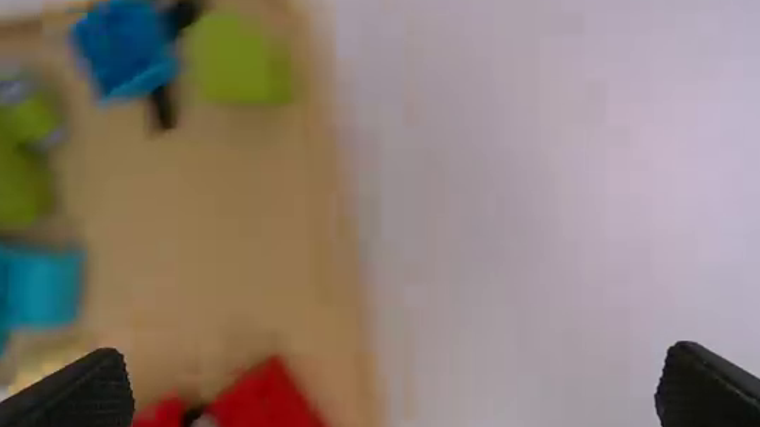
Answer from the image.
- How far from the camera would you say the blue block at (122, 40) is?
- 8.3in
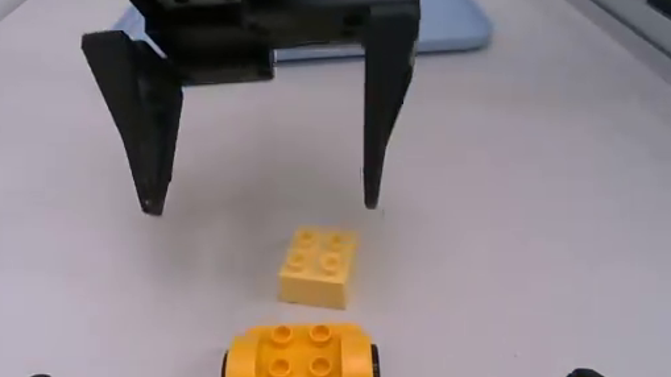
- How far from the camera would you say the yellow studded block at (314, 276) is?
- 9.6in
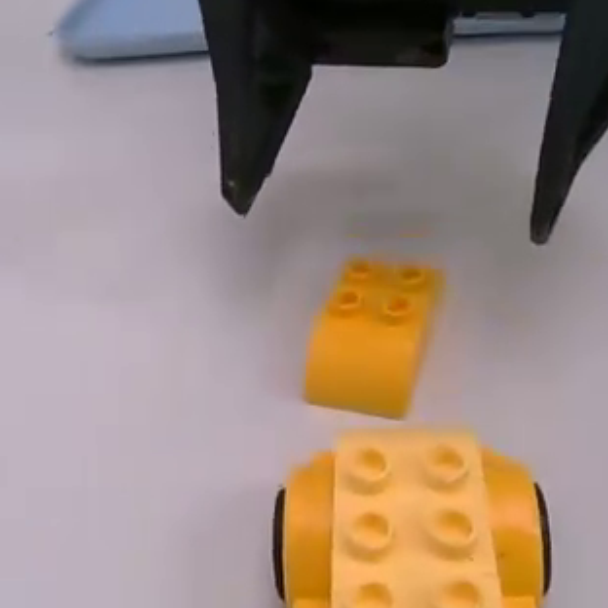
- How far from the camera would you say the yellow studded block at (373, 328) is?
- 8.8in
